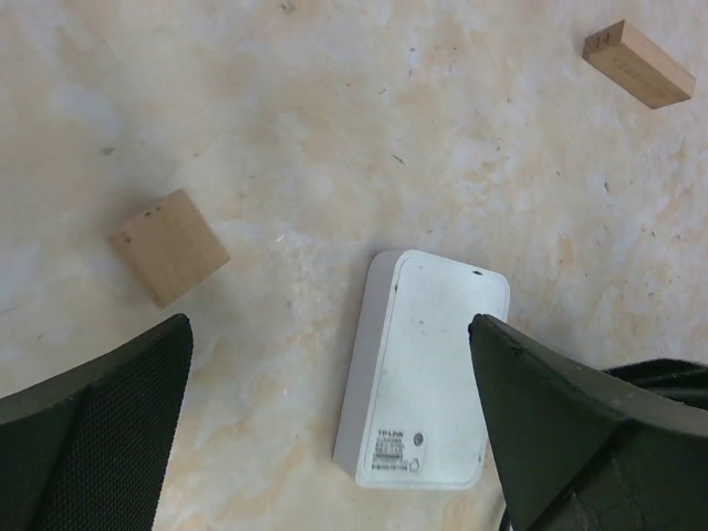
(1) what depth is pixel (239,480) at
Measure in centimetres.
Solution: Estimated at 19.7 cm.
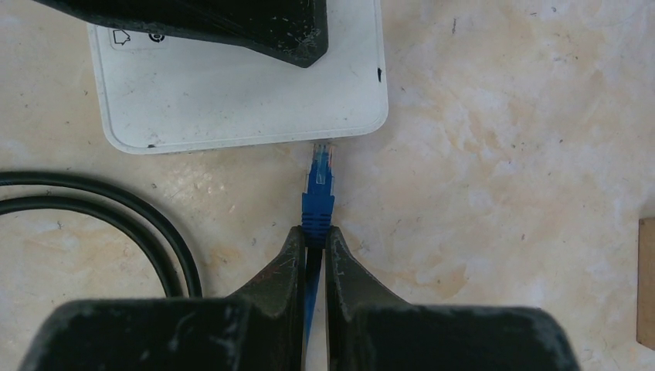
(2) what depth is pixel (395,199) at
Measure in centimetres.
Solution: Estimated at 16.0 cm.
